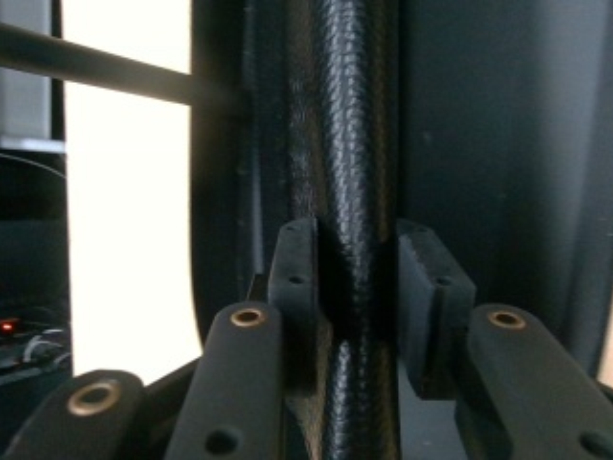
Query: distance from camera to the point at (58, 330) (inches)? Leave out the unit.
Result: 60.3
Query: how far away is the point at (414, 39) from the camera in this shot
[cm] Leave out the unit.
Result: 14.6
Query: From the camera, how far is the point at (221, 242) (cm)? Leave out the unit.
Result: 19.0
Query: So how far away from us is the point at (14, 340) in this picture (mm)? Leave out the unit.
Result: 1465
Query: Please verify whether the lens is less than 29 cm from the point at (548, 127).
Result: yes
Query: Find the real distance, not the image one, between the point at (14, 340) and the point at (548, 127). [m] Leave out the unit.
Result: 1.789
